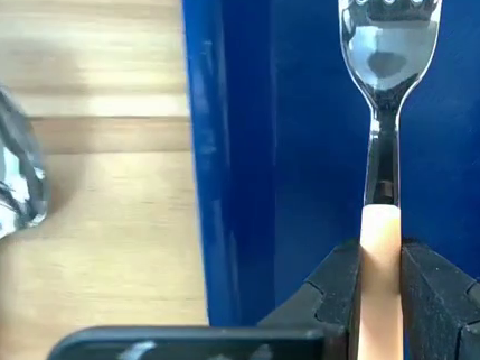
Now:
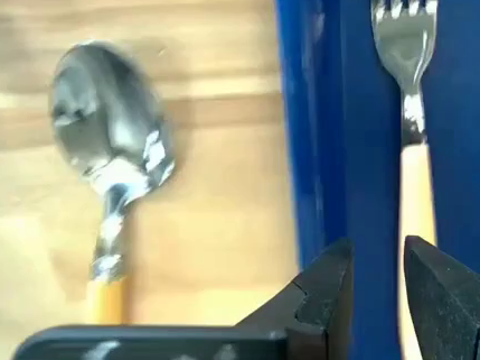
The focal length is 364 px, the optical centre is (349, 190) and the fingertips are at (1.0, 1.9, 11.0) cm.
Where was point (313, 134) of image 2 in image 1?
[228, 169]
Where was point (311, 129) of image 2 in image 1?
[226, 163]
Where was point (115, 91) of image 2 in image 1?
out of view
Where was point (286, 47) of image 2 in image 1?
[195, 60]
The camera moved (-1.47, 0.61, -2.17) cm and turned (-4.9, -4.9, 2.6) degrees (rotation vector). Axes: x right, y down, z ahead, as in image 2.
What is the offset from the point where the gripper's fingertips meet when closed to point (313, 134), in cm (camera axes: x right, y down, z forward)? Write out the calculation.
In image 1: (228, 169)
Lens distortion: small
With the camera's turn undone = (228, 169) rotated by (4.9, 4.9, -2.6) degrees = (259, 143)
Parallax in x = 259 - 313 = -54 px
Pixels from centre = 259 - 349 = -90 px
Depth = (focal length * move right - pixels from centre * move ahead) / parallax = (364 * (-1.47) - (-90) * (-2.17)) / (-54) = (-535.08 - 195.3) / (-54) = -730.38 / (-54) = 13.5 cm
Right of the camera = (x - centre x) * depth / focal length = (313 - 349) * 13.5 / 364 = -1.3 cm
Down from the camera = (y - centre y) * depth / focal length = (134 - 190) * 13.5 / 364 = -2.1 cm
Offset = (right, down, depth) - fingertips = (-1.3, -2.1, 13.5) - (1.0, 1.9, 11.0) = (-2.3, -4.0, 2.5) cm
Between the fingers? no
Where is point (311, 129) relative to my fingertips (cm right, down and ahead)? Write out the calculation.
In image 1: (226, 163)
Lens distortion: small
With the camera's turn undone = (226, 163) rotated by (4.9, 4.9, -2.6) degrees = (257, 137)
Parallax in x = 257 - 311 = -54 px
Pixels from centre = 257 - 349 = -92 px
Depth = (focal length * move right - pixels from centre * move ahead) / parallax = (364 * (-1.47) - (-92) * (-2.17)) / (-54) = (-535.08 - 199.64) / (-54) = -734.72 / (-54) = 13.6 cm
Right of the camera = (x - centre x) * depth / focal length = (311 - 349) * 13.6 / 364 = -1.4 cm
Down from the camera = (y - centre y) * depth / focal length = (129 - 190) * 13.6 / 364 = -2.3 cm
Offset = (right, down, depth) - fingertips = (-1.4, -2.3, 13.6) - (1.0, 1.9, 11.0) = (-2.4, -4.2, 2.6) cm
Between the fingers? no
